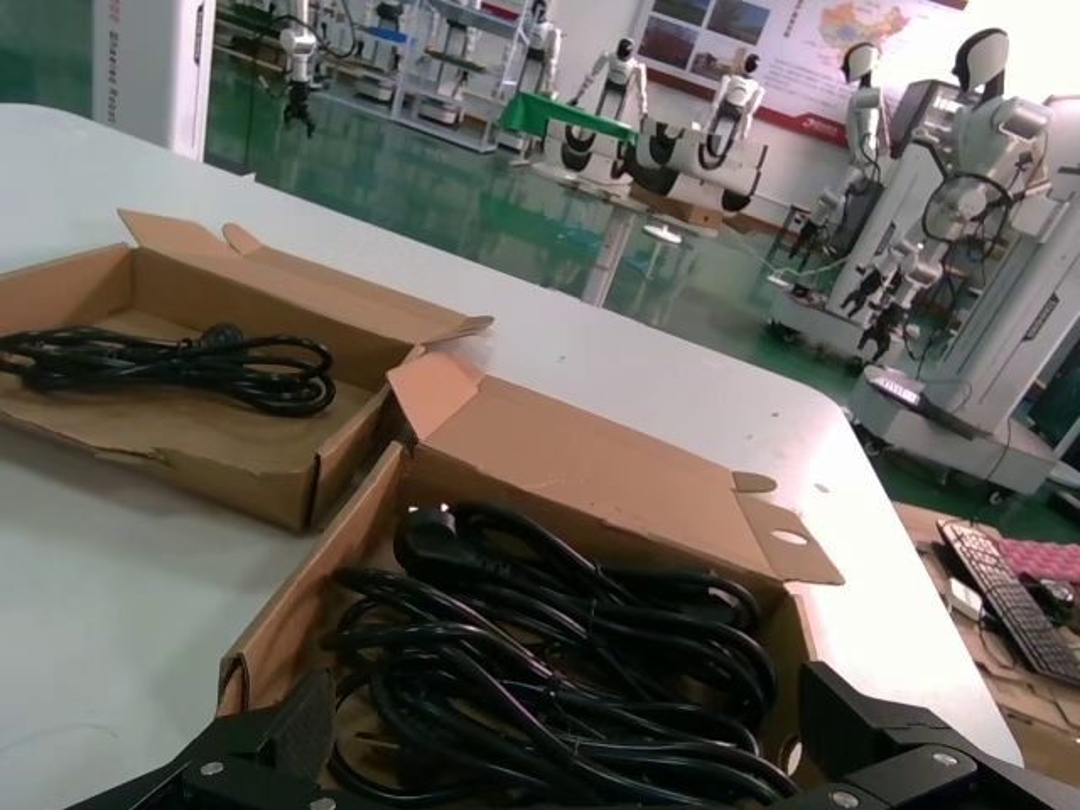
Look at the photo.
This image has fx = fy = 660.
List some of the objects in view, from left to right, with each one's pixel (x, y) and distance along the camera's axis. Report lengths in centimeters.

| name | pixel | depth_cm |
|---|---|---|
| cardboard box | [181, 280] | 50.3 |
| black power cable | [275, 375] | 45.0 |
| black power cable | [508, 665] | 28.8 |
| green cloth | [530, 113] | 421.4 |
| white humanoid robot | [539, 73] | 450.4 |
| cardboard box | [611, 491] | 41.9 |
| white humanoid robot | [625, 73] | 422.9 |
| cardboard box | [687, 213] | 165.0 |
| white humanoid robot | [738, 97] | 415.3 |
| white humanoid robot | [866, 108] | 250.1 |
| white humanoid robot | [996, 142] | 184.9 |
| black power cable | [1004, 199] | 189.9 |
| black keyboard | [1042, 647] | 110.5 |
| cardboard box | [1042, 714] | 99.2 |

